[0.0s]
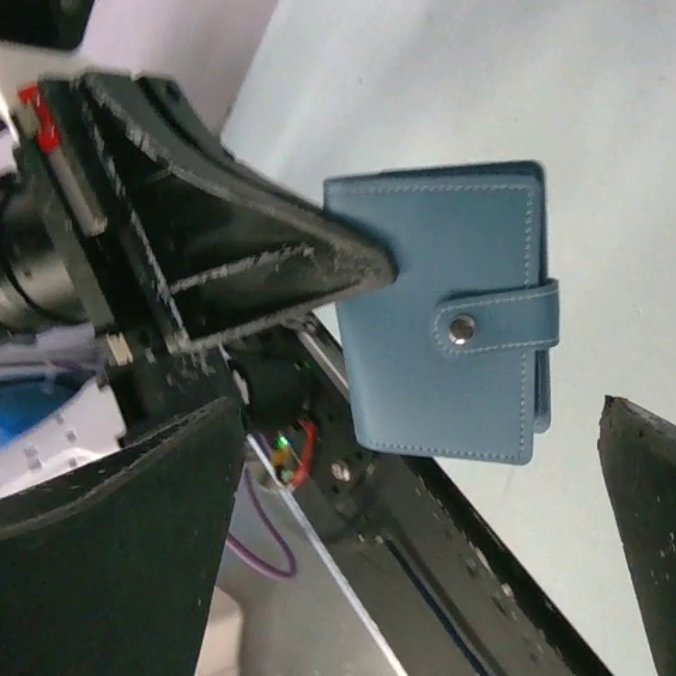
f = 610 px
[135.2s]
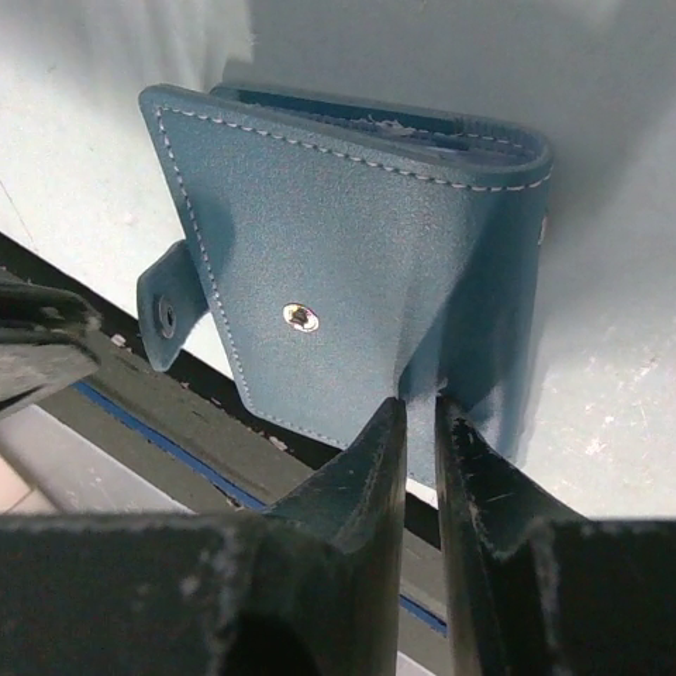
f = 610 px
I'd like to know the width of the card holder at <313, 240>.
around 7.3 cm

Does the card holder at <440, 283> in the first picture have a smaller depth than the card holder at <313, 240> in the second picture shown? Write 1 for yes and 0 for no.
0

